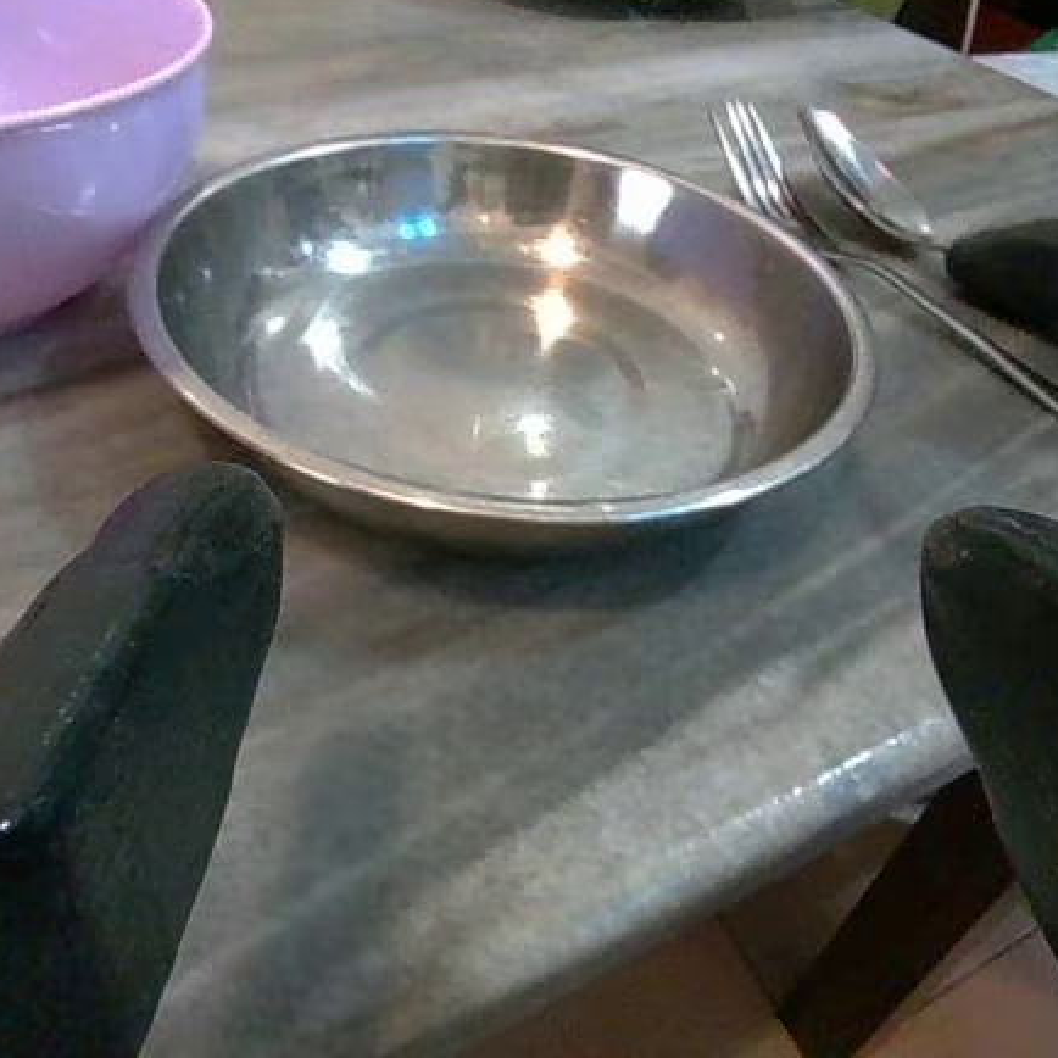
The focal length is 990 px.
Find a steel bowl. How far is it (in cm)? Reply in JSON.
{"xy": [488, 340], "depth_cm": 24.0}
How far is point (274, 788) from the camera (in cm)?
15.0
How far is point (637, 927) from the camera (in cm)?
14.4
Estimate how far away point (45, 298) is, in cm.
20.0
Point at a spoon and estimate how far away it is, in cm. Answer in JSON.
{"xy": [852, 169], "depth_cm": 34.7}
